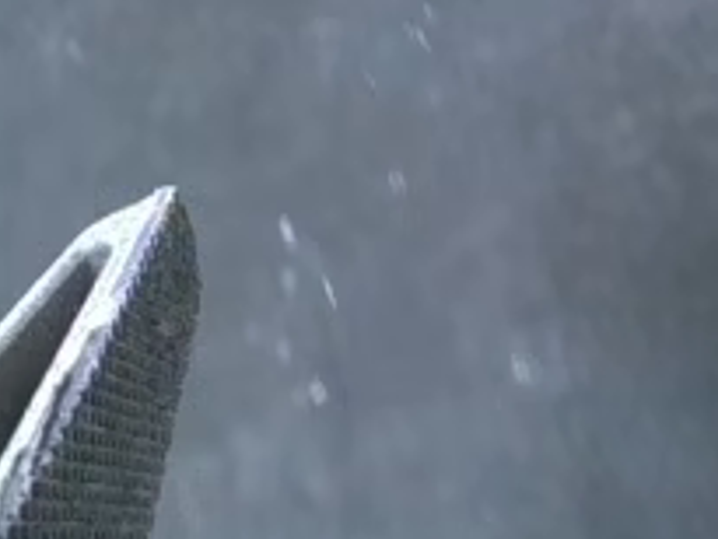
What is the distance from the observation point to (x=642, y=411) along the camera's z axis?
0.36m

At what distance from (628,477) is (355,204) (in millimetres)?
134

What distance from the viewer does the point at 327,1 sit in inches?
17.09

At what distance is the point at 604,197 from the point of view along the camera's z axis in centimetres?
38.3

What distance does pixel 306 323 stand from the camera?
39.4cm

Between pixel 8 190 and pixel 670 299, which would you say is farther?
pixel 8 190

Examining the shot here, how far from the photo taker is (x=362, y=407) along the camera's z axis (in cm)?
38.0

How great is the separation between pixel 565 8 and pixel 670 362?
13.8 centimetres

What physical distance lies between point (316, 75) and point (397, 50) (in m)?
0.03

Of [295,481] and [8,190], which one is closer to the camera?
[295,481]

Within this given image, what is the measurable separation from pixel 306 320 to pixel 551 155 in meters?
0.10

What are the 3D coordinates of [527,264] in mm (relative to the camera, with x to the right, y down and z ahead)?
(59, -2, 382)

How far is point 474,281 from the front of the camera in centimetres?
38.5

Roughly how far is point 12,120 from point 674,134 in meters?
0.25

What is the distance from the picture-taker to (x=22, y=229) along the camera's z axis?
1.411 feet

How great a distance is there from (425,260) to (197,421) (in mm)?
93

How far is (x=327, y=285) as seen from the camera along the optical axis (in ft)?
1.30

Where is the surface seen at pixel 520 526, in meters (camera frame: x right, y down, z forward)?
(0.052, 0.081, 0.356)

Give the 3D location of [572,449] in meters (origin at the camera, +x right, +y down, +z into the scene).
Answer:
(0.070, 0.058, 0.359)

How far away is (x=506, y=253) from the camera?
0.39 metres
